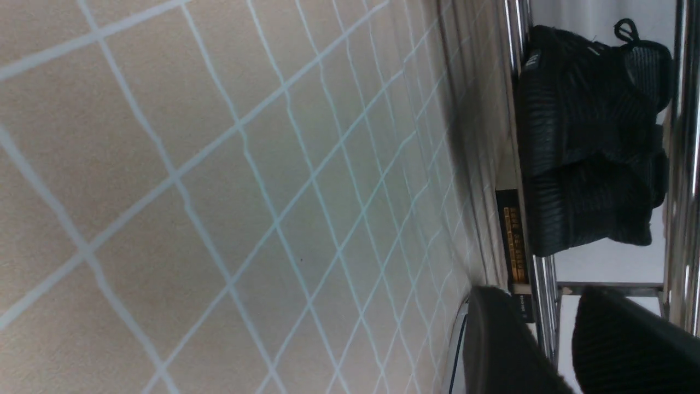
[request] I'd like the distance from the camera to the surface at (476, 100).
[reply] about 60.7 centimeters
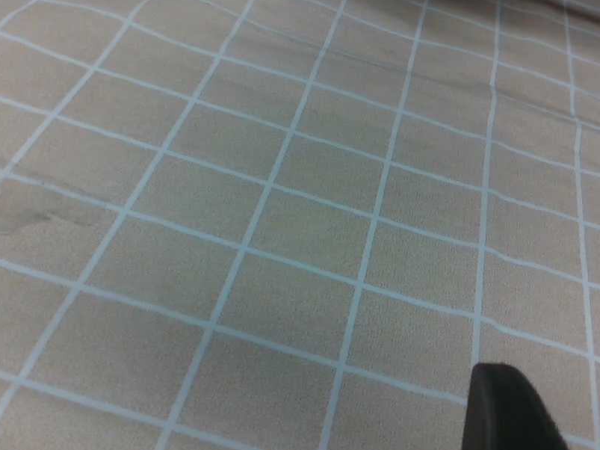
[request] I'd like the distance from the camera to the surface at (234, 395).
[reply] about 22.0 centimeters
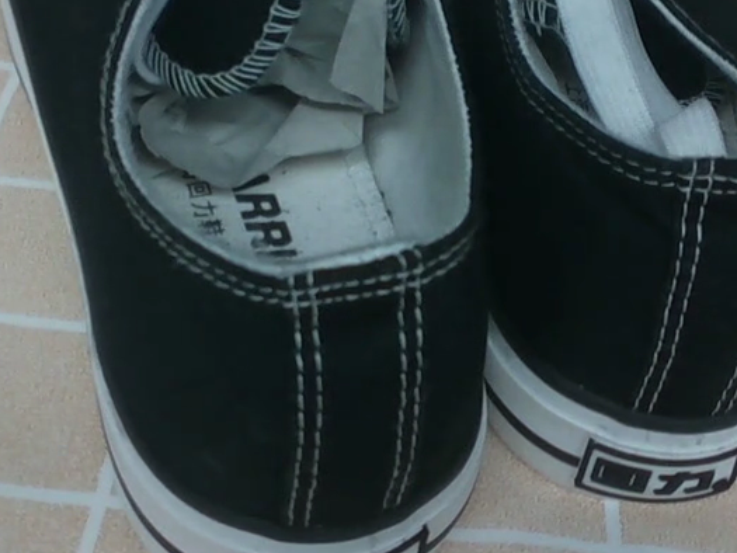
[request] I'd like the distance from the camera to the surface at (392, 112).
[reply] about 25.1 centimeters
